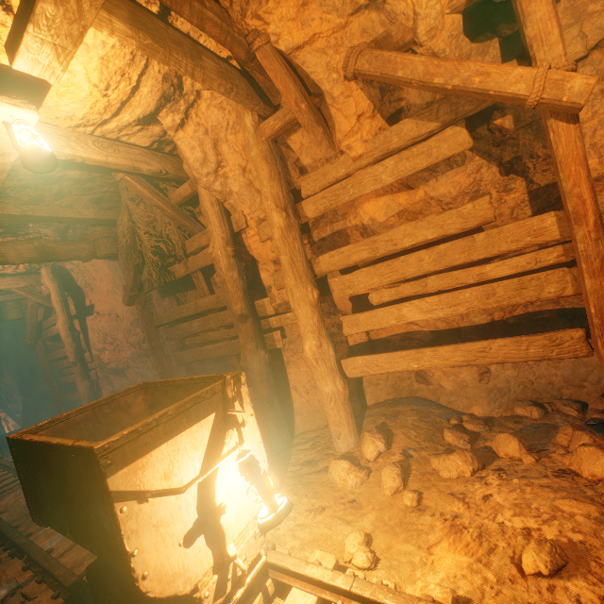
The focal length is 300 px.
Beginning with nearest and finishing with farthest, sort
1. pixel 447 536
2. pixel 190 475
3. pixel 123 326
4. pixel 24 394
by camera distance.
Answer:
pixel 190 475, pixel 447 536, pixel 123 326, pixel 24 394

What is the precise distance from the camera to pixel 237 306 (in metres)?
4.24

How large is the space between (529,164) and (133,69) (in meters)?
3.93

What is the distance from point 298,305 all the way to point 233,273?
1.19m

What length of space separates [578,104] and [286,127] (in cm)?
259

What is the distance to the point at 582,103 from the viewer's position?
2020 mm

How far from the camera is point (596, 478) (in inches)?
83.9

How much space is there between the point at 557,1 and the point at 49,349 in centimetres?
1317

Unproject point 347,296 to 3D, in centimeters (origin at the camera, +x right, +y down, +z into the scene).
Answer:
(65, -7, 429)

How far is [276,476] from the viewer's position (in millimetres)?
3570

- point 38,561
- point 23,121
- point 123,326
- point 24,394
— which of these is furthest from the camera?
point 24,394

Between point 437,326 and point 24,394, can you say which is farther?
point 24,394

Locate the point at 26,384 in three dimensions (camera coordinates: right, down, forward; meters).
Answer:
(-10.70, 3.21, 11.75)

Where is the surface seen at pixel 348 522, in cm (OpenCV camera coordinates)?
(40, 191, 262)

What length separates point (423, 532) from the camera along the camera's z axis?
2.32 m

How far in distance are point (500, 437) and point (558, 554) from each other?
1245mm

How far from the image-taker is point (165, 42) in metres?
2.35

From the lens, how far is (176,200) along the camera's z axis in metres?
4.66

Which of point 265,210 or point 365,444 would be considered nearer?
point 365,444

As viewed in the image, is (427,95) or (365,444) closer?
(427,95)

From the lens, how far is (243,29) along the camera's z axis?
8.71 ft

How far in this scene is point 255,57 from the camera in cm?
286

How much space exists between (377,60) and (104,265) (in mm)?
7611
